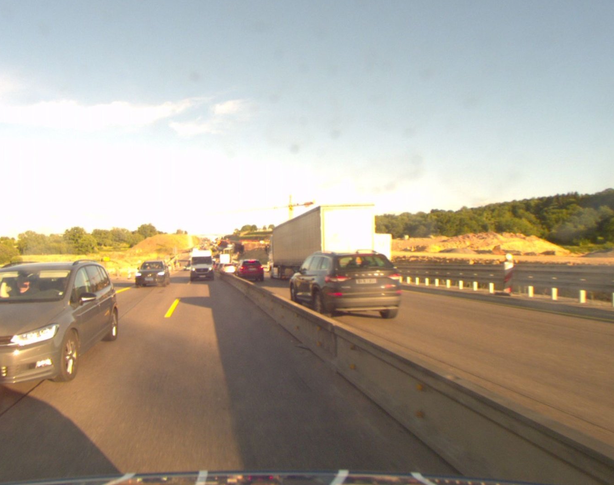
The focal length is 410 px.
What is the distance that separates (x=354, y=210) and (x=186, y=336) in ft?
39.4

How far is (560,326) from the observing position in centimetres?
1037

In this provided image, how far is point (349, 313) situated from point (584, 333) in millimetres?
4767

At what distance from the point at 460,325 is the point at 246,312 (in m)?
5.69

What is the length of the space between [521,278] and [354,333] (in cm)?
1093

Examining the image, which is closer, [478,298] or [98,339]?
[98,339]

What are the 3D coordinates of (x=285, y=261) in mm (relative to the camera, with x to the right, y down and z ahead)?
(-1782, 1328, 29047)

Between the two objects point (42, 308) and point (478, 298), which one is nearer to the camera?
point (42, 308)

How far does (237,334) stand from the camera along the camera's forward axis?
356 inches

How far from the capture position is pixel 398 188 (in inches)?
762

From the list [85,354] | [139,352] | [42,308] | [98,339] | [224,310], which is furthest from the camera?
[224,310]

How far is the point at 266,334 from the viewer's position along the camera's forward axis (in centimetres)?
907

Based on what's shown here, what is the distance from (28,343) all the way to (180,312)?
852 cm

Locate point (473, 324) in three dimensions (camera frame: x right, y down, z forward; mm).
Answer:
(3545, 1890, 10532)

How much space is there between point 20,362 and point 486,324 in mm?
9714

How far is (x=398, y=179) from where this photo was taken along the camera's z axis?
19228mm

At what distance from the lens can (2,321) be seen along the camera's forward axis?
4.42m

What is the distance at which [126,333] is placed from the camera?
8862mm

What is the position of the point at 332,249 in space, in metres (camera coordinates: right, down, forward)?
(0.85, 0.33, 18.63)

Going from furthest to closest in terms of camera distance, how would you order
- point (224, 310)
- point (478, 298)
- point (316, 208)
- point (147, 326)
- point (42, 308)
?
1. point (316, 208)
2. point (478, 298)
3. point (224, 310)
4. point (147, 326)
5. point (42, 308)

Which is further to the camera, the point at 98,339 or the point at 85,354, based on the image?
the point at 98,339

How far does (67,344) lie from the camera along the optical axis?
4.87 m

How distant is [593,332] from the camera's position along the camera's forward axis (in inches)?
386
